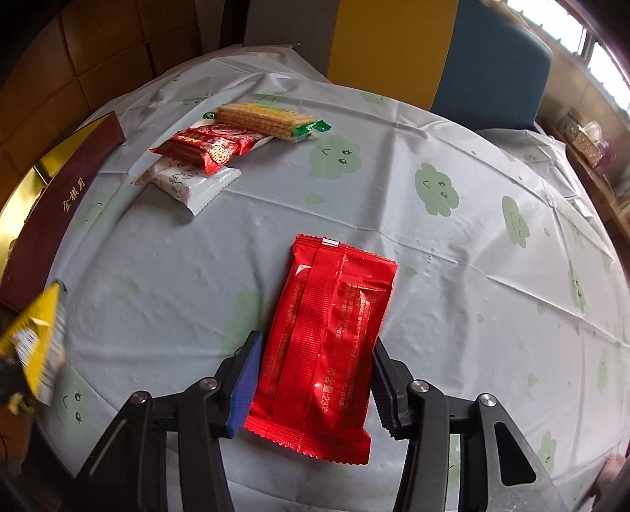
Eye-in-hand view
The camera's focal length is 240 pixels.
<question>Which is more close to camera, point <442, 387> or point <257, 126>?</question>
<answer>point <442, 387></answer>
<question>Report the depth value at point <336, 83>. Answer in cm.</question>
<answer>64.0</answer>
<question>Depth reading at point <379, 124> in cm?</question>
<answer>22.1</answer>
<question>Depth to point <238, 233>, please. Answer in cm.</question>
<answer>14.7</answer>
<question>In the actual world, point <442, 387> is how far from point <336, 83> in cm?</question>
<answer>89.7</answer>
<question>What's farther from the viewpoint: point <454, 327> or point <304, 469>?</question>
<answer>point <454, 327></answer>
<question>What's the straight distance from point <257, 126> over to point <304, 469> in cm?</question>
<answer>24.1</answer>
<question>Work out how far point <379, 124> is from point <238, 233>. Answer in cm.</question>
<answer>19.7</answer>
